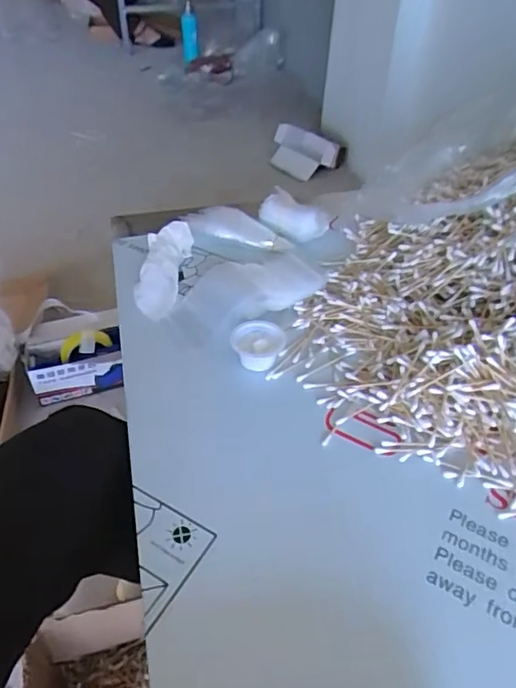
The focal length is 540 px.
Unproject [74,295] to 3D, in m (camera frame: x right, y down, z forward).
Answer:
(-0.477, -0.126, 1.402)

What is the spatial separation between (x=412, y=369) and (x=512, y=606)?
0.202 m

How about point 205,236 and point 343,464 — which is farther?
point 205,236

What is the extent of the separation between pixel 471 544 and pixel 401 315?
24.1 centimetres

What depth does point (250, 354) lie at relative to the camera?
1.736 feet

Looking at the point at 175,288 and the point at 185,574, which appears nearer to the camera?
the point at 185,574

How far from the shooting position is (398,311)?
56.9 centimetres

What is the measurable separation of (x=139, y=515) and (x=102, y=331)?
712 mm

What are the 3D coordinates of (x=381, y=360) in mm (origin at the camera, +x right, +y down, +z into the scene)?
(122, 16, 533)

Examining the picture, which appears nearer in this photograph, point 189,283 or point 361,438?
point 361,438

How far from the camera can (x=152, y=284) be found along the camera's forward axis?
0.616 metres

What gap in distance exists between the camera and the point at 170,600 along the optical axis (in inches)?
14.81

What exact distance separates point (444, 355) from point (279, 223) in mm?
306

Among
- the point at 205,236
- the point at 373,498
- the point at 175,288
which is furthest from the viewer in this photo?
the point at 205,236

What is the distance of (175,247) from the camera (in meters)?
0.655

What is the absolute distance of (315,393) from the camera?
0.514 metres

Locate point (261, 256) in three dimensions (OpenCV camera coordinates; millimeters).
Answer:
(5, -108, 662)

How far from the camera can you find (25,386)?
3.467ft

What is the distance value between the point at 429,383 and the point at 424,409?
0.96 inches

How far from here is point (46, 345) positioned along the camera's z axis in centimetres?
109.1

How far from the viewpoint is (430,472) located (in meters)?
0.451

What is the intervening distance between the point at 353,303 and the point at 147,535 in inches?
12.62

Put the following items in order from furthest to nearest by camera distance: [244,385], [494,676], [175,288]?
[175,288] > [244,385] > [494,676]
